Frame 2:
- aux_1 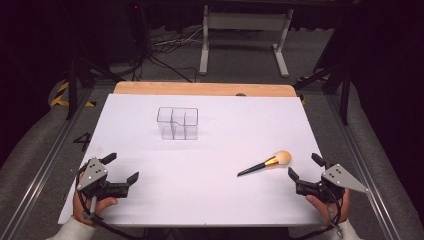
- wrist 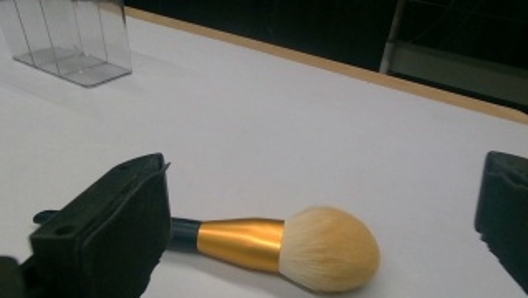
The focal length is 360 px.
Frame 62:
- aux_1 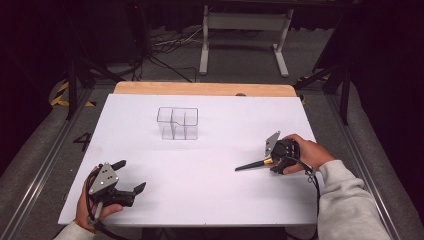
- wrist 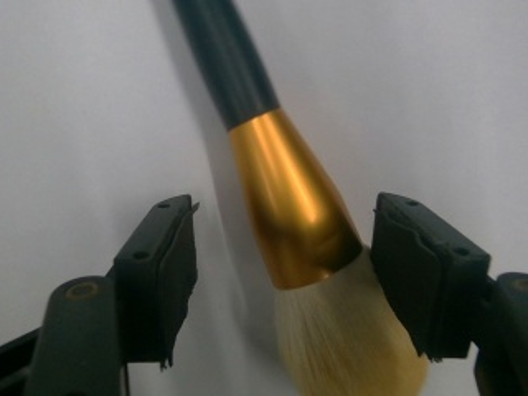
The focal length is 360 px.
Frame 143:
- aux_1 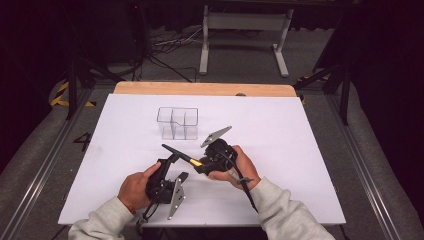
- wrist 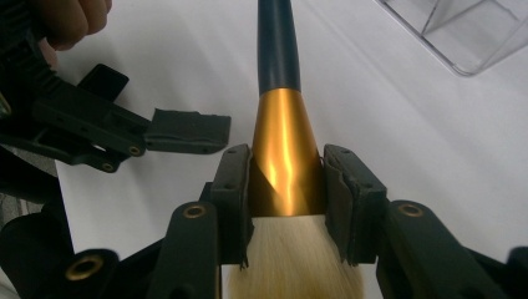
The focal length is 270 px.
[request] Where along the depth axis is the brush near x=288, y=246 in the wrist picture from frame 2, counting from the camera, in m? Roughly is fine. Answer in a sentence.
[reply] Seen from the camera, the brush near x=288, y=246 in the wrist picture from frame 2 lies at a depth of 0.18 m.
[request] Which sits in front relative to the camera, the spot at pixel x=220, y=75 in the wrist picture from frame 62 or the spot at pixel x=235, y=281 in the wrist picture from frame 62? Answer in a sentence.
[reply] Looking at the spot at pixel x=220, y=75 in the wrist picture from frame 62 and the spot at pixel x=235, y=281 in the wrist picture from frame 62, the camera sits closer to the spot at pixel x=220, y=75 in the wrist picture from frame 62.
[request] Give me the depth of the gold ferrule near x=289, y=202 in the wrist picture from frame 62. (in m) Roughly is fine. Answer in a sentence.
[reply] In camera coordinates, the gold ferrule near x=289, y=202 in the wrist picture from frame 62 has a depth of 0.08 m.
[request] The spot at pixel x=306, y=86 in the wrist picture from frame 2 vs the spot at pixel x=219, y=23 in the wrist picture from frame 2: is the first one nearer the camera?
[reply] Yes.
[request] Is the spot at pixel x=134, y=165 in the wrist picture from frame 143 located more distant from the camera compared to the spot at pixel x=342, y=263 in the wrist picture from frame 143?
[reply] Yes.
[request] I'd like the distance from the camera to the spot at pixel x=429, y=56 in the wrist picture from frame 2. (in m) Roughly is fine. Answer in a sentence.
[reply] The spot at pixel x=429, y=56 in the wrist picture from frame 2 appears at a camera distance of 1.61 m.
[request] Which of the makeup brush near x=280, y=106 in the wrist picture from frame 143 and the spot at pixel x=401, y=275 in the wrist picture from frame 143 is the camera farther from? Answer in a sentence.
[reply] Seen from the camera, of the makeup brush near x=280, y=106 in the wrist picture from frame 143 and the spot at pixel x=401, y=275 in the wrist picture from frame 143 the further one is the makeup brush near x=280, y=106 in the wrist picture from frame 143.
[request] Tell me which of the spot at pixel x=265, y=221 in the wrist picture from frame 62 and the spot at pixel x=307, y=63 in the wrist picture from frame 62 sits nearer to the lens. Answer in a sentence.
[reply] When the spot at pixel x=265, y=221 in the wrist picture from frame 62 and the spot at pixel x=307, y=63 in the wrist picture from frame 62 are compared by distance to the camera, the closer is the spot at pixel x=265, y=221 in the wrist picture from frame 62.
